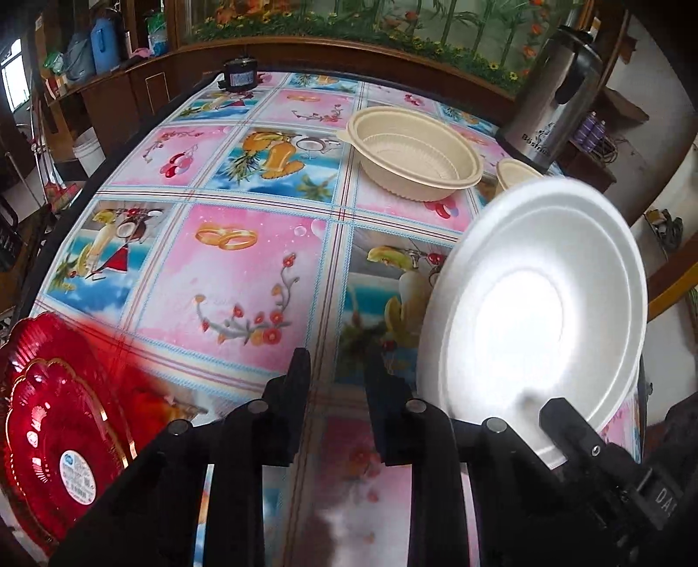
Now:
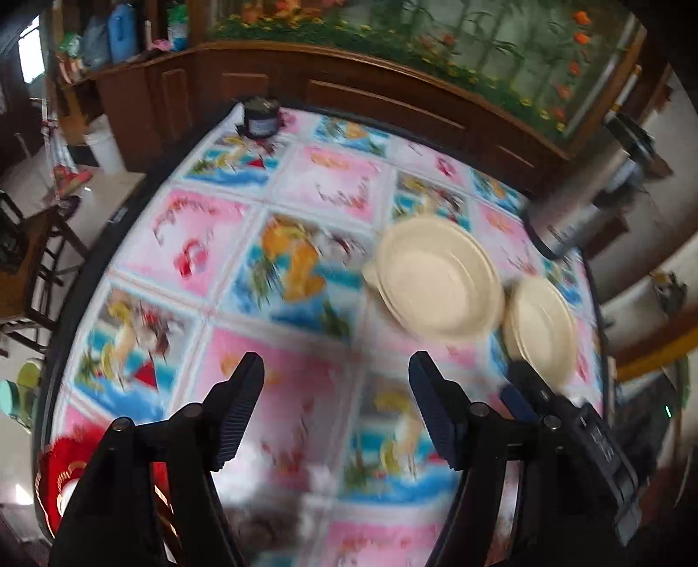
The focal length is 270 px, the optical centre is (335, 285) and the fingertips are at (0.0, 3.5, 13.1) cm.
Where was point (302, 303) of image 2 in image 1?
[281, 179]
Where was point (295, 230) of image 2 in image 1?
[274, 136]
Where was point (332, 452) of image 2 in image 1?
[321, 312]
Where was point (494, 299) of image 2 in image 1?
[475, 163]
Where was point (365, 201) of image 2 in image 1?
[338, 117]
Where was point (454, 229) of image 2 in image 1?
[423, 119]
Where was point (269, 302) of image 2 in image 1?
[249, 180]
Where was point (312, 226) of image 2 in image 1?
[289, 132]
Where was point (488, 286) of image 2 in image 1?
[466, 157]
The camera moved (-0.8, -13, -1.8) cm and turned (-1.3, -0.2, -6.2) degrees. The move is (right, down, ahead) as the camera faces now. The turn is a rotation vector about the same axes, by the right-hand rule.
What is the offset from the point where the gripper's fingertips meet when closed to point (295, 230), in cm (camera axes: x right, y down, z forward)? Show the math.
In image 1: (274, 136)
Lens distortion: too large to triangulate
Depth ≈ 29.4 cm
Right of the camera ≈ -4.4 cm
Down from the camera ≈ -6.2 cm
From the fingertips = (right, down, depth) − fingertips = (-4.4, -6.2, 29.4) − (0.0, 3.5, 13.1) = (-4.4, -9.7, 16.3) cm
Between the fingers? no
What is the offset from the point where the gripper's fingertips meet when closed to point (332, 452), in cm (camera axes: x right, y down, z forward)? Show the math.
In image 1: (321, 312)
Lens distortion: too large to triangulate
Depth ≈ 19.9 cm
Right of the camera ≈ -0.2 cm
Down from the camera ≈ 14.3 cm
From the fingertips = (right, down, depth) − fingertips = (-0.2, 14.3, 19.9) − (0.0, 3.5, 13.1) = (-0.2, 10.8, 6.8) cm
Between the fingers? no
